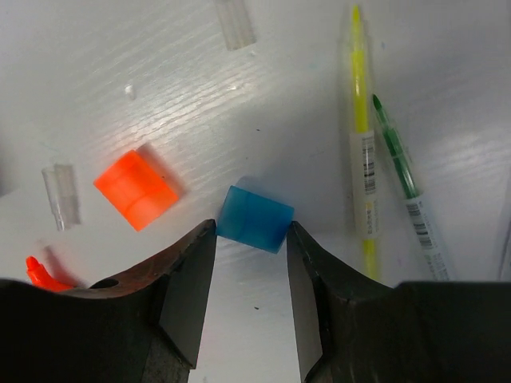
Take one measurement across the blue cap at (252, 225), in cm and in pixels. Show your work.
True size ≈ 2.3 cm
Opposite edges: (246, 243), (263, 197)
Size in the image = √((263 - 246)² + (243 - 197)²) = 49 px
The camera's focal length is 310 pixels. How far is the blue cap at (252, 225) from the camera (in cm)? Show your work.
Depth = focal length · true size / size in the image = 310 · 2.3 / 49 = 14.6 cm
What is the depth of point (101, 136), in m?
0.145
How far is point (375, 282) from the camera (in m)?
0.078
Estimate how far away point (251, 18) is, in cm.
12.1
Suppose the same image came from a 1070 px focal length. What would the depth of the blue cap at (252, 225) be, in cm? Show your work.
Depth = focal length · true size / size in the image = 1070 · 2.3 / 49 = 50.2 cm
